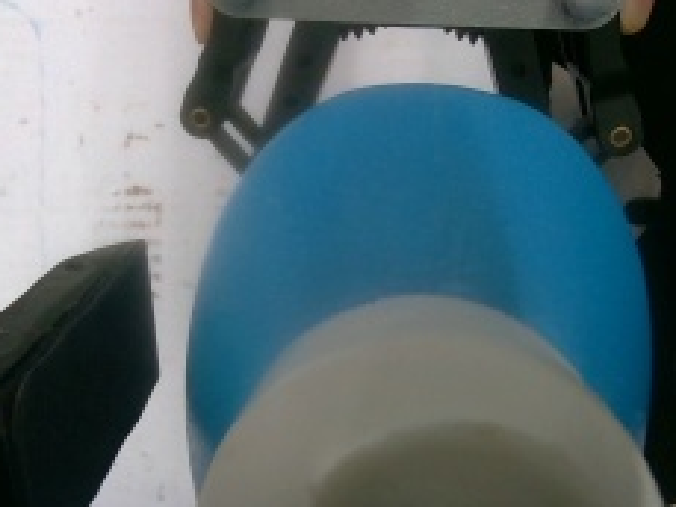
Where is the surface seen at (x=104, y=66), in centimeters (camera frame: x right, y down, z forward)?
(-14.6, -11.8, 40.0)

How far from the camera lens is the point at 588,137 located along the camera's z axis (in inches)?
5.97

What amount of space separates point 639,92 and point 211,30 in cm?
46.0

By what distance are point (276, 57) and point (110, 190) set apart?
13.4cm

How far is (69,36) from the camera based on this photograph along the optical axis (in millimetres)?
399

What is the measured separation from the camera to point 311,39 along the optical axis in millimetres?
131

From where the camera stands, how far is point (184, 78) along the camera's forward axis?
0.399m

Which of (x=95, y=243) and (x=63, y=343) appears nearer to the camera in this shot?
(x=63, y=343)

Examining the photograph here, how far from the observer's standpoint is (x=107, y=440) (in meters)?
0.102

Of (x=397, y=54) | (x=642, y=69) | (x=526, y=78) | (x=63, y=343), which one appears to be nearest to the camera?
(x=63, y=343)

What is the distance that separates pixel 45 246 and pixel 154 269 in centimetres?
7.2

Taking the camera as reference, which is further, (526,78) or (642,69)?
(642,69)

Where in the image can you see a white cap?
[435, 467]

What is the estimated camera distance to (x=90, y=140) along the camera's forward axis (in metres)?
0.406

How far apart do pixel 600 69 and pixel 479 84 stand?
0.905ft

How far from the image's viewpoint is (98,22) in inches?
15.63

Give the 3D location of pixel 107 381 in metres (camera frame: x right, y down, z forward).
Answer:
(-0.036, 0.020, 0.101)

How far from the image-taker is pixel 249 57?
0.468 feet
